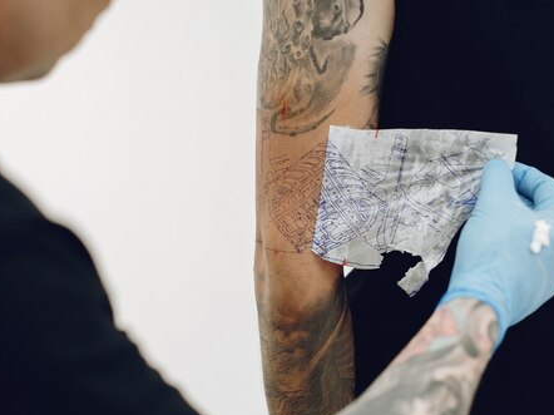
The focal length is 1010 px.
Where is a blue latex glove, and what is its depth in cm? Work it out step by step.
Location: (510, 243)
Edges: (496, 345), (534, 168)
Span in the image = √((534 − 496)² + (345 − 168)²) = 181 px
Physical span ≈ 13.5 cm
Distance from the camera = focal length × physical span ÷ span in the image = 1010 × 13.5 ÷ 181 = 75.3 cm
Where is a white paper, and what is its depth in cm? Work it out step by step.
Location: (400, 194)
Edges: (315, 237), (515, 137)
Span in the image = √((515 − 315)² + (237 − 137)²) = 224 px
Physical span ≈ 18.8 cm
Distance from the camera = focal length × physical span ÷ span in the image = 1010 × 18.8 ÷ 224 = 84.8 cm
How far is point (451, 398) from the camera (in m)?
0.643
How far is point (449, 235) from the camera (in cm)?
83.9
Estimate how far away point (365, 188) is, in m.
0.859
